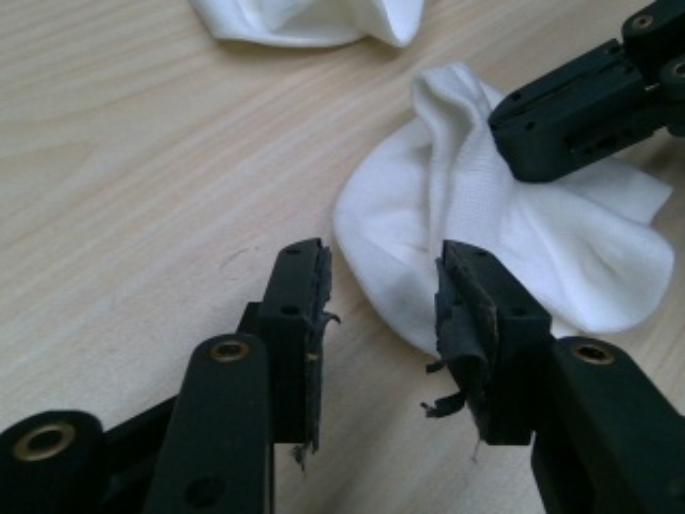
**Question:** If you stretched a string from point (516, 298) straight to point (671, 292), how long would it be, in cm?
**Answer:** The 3D distance between point (516, 298) and point (671, 292) comes to 10.3cm.

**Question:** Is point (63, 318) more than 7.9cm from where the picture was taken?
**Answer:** Yes

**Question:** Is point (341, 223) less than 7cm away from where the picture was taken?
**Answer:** No

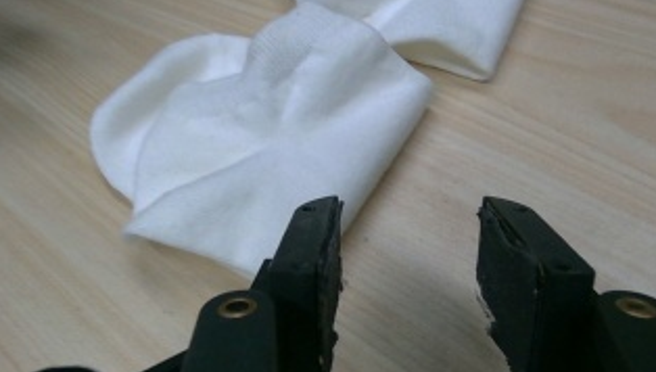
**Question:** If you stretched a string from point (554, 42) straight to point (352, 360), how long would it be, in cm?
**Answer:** The 3D distance between point (554, 42) and point (352, 360) comes to 13.1cm.

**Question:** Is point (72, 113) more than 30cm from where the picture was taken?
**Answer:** No

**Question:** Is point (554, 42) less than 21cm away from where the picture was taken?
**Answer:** Yes

